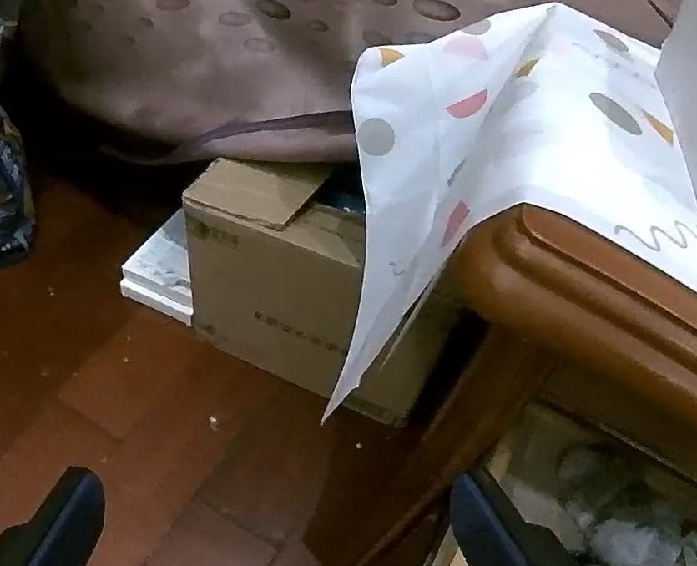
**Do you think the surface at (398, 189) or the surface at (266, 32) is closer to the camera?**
The surface at (398, 189)

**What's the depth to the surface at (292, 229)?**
Approx. 19.6 inches

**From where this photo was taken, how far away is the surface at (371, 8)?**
Approx. 18.2 inches

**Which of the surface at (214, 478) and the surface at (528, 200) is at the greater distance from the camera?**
The surface at (214, 478)

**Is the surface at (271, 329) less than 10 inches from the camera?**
No

